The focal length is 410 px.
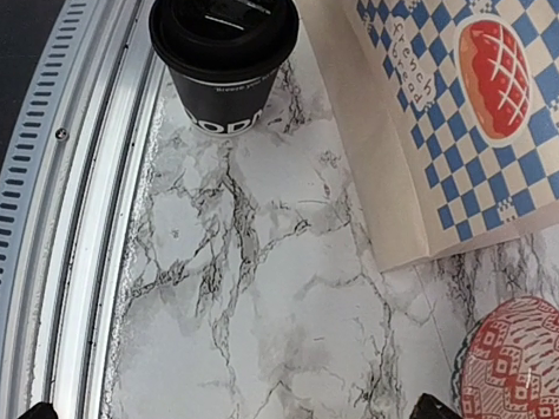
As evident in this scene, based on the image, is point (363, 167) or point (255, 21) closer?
point (255, 21)

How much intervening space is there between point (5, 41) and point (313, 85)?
1.019 ft

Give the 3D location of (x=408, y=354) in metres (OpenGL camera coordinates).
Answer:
(0.101, -0.110, -0.290)

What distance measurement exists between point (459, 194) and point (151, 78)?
0.864 feet

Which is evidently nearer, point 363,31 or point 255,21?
point 255,21

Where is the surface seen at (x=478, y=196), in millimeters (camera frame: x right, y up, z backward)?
(93, 7, -176)

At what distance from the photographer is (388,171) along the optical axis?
10.34 inches

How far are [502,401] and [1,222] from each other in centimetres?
43.7

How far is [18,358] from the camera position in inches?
9.87

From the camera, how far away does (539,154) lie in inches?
5.24

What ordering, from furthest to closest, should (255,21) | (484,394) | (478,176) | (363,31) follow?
(484,394), (363,31), (255,21), (478,176)

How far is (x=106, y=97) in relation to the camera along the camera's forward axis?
318 mm

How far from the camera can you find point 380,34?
8.83 inches

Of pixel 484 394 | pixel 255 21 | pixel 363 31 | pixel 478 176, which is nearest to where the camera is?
pixel 478 176

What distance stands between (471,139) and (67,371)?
29.8 centimetres

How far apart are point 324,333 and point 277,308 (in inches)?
1.56

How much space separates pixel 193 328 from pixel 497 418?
251 mm

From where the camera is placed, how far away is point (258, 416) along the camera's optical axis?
26.4 cm

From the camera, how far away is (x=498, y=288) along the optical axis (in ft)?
1.033

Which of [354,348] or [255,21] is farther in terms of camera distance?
[354,348]

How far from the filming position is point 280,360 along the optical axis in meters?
0.277

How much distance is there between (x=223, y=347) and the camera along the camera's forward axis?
0.899 feet

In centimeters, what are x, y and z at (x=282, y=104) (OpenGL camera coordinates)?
(0.3, 8.7, -33.3)
